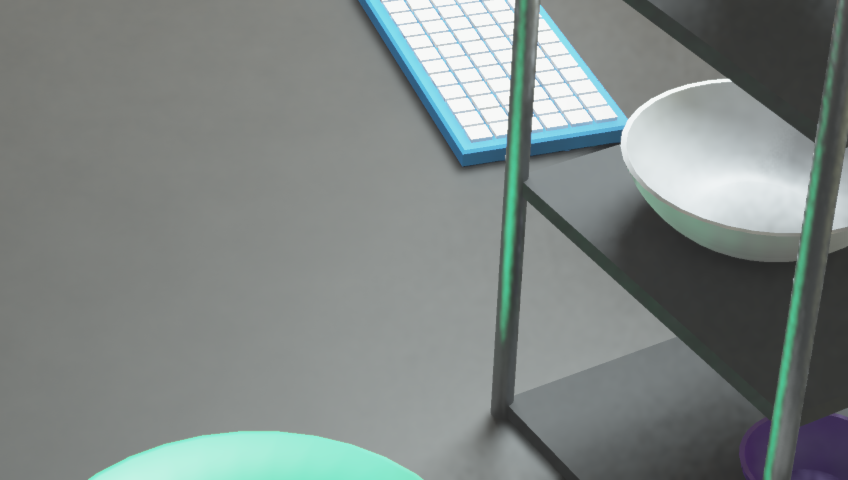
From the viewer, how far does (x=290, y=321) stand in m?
1.368

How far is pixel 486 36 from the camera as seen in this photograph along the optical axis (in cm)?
164.0

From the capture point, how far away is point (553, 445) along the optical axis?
1.261 meters

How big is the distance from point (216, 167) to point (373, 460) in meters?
0.353

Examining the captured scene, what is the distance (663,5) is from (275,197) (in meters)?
0.502

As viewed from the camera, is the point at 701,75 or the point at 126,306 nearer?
the point at 126,306

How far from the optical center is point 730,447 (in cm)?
126.4

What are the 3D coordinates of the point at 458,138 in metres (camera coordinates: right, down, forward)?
(0.024, -0.072, 1.525)

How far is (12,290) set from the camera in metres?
1.387

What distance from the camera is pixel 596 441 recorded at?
126.5cm

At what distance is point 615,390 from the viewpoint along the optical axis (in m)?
1.305

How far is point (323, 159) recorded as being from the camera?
1524mm

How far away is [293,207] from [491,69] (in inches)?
8.44

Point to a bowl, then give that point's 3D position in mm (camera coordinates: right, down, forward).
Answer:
(726, 171), at (168, -38, 1204)

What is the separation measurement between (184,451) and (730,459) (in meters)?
0.315

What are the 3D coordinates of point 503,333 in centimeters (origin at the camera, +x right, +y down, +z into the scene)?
(4.6, 5.4, 125.8)

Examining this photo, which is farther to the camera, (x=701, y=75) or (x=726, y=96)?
(x=701, y=75)

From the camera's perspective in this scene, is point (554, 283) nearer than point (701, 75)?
Yes
